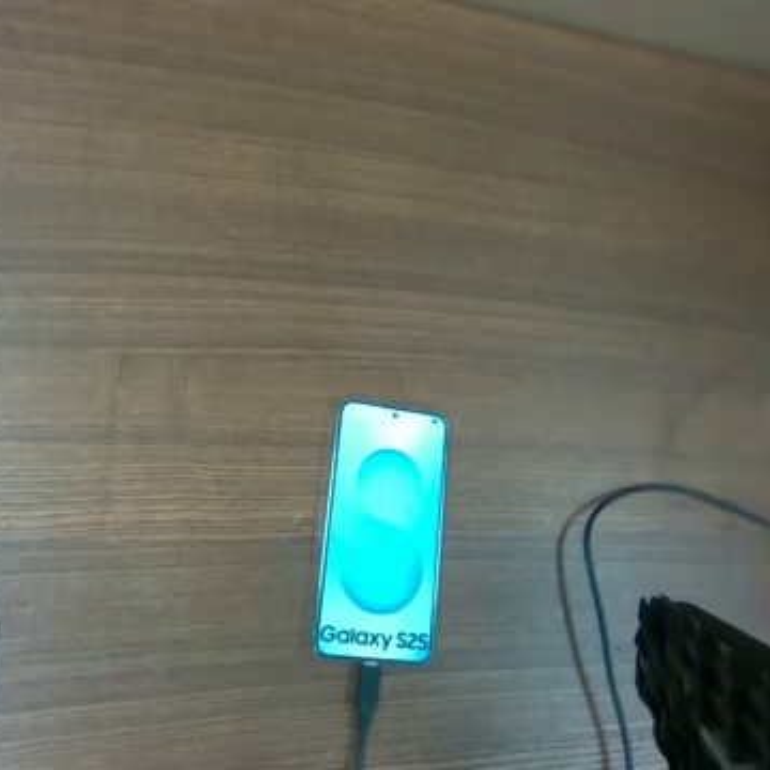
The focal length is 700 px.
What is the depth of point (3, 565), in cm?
35.0
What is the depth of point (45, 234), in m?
0.39
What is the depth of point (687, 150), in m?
0.55
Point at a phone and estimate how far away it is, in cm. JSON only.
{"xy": [386, 490], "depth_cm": 41.0}
